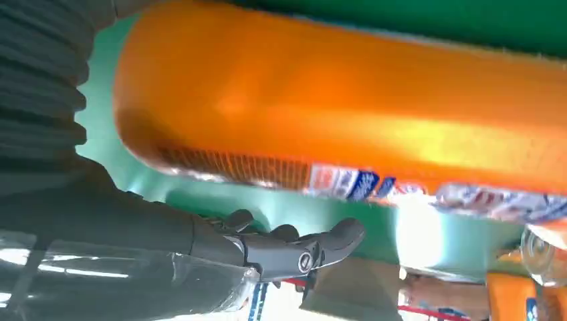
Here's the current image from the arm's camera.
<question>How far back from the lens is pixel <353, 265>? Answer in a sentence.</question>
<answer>From the viewpoint of this photo, pixel <353, 265> is 726 millimetres away.</answer>
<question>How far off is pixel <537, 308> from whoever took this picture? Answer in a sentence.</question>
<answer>The depth at pixel <537, 308> is 498 millimetres.</answer>
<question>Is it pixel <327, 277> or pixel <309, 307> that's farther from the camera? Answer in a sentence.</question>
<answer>As for pixel <327, 277> and pixel <309, 307>, the farther away is pixel <327, 277>.</answer>
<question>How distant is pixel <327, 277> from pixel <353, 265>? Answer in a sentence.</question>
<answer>Pixel <353, 265> and pixel <327, 277> sit about 72 millimetres from each other.</answer>
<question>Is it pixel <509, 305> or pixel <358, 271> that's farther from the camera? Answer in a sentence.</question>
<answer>In this photo, of pixel <509, 305> and pixel <358, 271>, the more distant one is pixel <358, 271>.</answer>
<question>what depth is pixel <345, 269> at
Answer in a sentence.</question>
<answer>Along the camera's viewing axis, pixel <345, 269> is 725 millimetres out.</answer>
